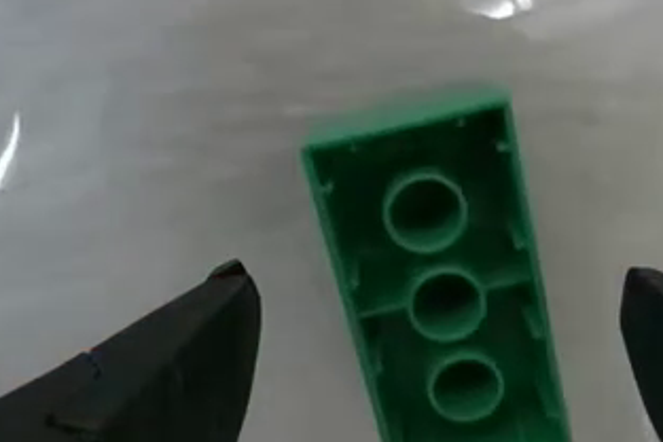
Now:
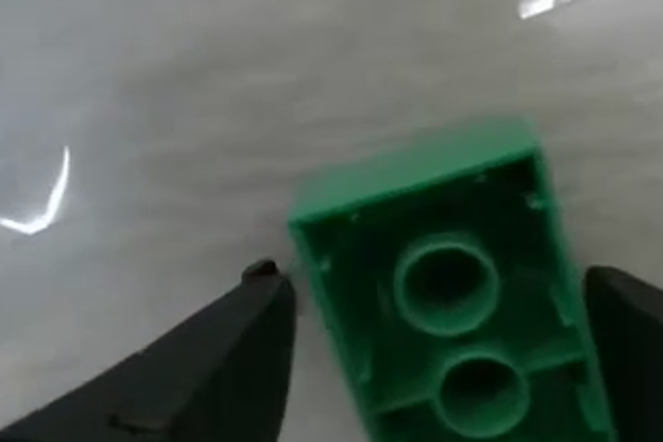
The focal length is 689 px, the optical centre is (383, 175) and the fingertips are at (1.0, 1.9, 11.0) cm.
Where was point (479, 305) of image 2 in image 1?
[450, 229]
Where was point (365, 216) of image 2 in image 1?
[362, 149]
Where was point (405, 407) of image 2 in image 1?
[384, 313]
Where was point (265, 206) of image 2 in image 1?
[270, 152]
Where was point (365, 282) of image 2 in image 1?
[359, 206]
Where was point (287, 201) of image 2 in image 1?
[291, 143]
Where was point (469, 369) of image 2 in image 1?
[439, 282]
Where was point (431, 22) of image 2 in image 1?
[406, 6]
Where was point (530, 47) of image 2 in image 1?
[491, 41]
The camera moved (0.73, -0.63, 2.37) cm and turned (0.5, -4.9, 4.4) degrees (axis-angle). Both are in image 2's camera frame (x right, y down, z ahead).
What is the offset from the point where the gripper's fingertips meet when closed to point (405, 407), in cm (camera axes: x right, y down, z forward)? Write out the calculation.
In image 1: (384, 313)
Lens distortion: small
With the camera's turn undone = (384, 313) rotated by (-0.5, 4.9, -4.4) degrees = (454, 317)
Disparity in y = 317 - 407 = -90 px
Pixels from centre = 317 - 175 = 142 px
Depth = (focal length · move down - pixels from centre · move ahead) / disparity = (689 · (-0.63) - 142 · 2.37) / (-90) = (-434.07 - 336.54) / (-90) = -770.61 / (-90) = 8.6 cm
Right of the camera = (x - centre x) · depth / focal length = (405 - 383) · 8.6 / 689 = 0.3 cm
Down from the camera = (y - centre y) · depth / focal length = (407 - 175) · 8.6 / 689 = 2.9 cm
Offset = (right, down, depth) - fingertips = (0.3, 2.9, 8.6) - (1.0, 1.9, 11.0) = (-0.7, 1.0, -2.4) cm
Would the fingertips close on that exact spot? maybe
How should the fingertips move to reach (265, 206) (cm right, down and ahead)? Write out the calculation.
In image 1: (270, 152)
Lens distortion: small
With the camera's turn undone = (270, 152) rotated by (-0.5, 4.9, -4.4) degrees = (329, 165)
Disparity in x = 329 - 265 = 64 px
Pixels from centre = 329 - 383 = -54 px
Depth = (focal length · move right - pixels from centre · move ahead) / disparity = (689 · 0.73 - (-54) · 2.37) / 64 = (502.97 - (-127.98)) / 64 = 630.95 / 64 = 9.9 cm
Right of the camera = (x - centre x) · depth / focal length = (265 - 383) · 9.9 / 689 = -1.7 cm
Down from the camera = (y - centre y) · depth / focal length = (206 - 175) · 9.9 / 689 = 0.4 cm
Offset = (right, down, depth) - fingertips = (-1.7, 0.4, 9.9) - (1.0, 1.9, 11.0) = (-2.7, -1.5, -1.1) cm
Would the fingertips close on that exact spot? maybe
